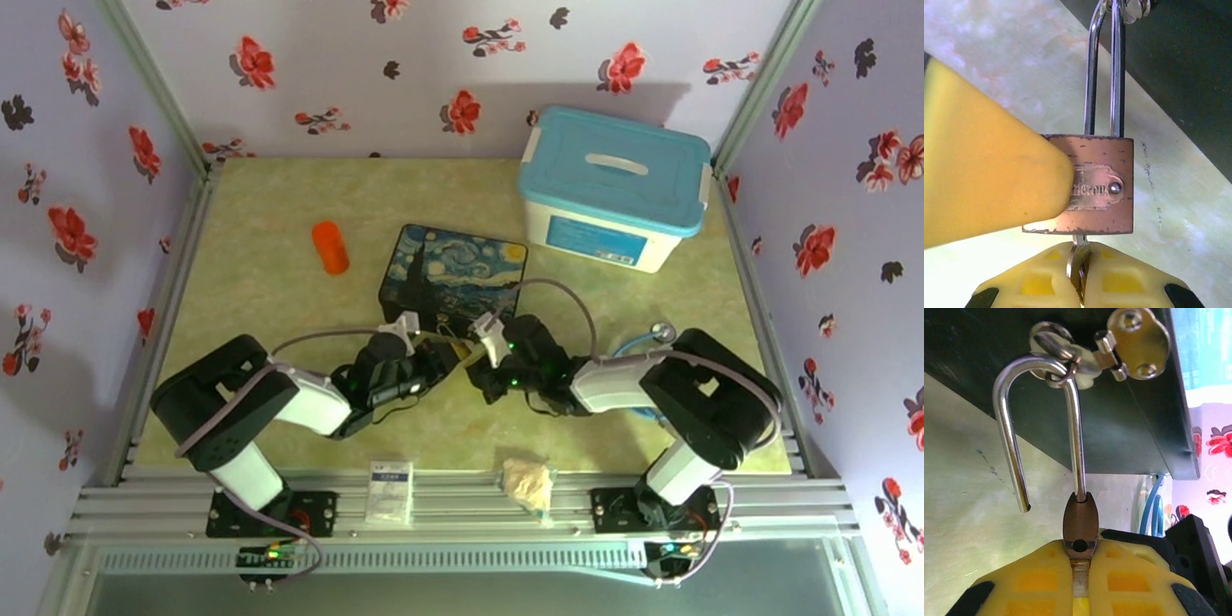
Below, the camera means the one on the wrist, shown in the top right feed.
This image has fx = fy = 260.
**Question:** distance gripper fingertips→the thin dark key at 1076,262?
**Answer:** From the end effector fingertips to the thin dark key at 1076,262 it is 20 mm.

